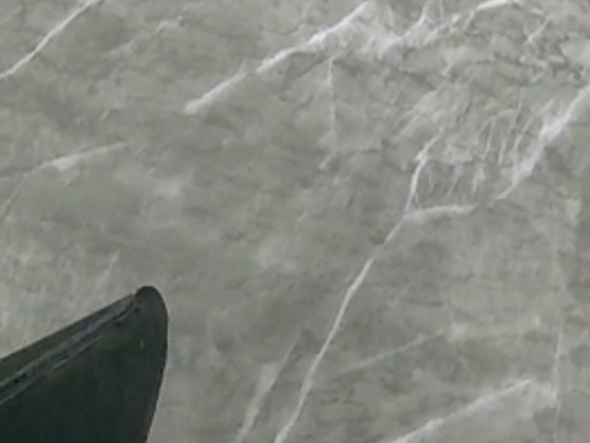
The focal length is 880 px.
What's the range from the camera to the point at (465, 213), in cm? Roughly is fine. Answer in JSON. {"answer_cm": 32}
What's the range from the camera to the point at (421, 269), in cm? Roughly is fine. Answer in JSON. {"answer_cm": 31}
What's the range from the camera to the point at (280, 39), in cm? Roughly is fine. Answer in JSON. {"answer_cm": 30}
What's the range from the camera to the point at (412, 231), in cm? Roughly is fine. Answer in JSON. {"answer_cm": 31}
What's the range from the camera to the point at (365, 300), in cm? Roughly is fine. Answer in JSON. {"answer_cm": 30}
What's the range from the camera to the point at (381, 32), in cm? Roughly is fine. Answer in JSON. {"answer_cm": 32}
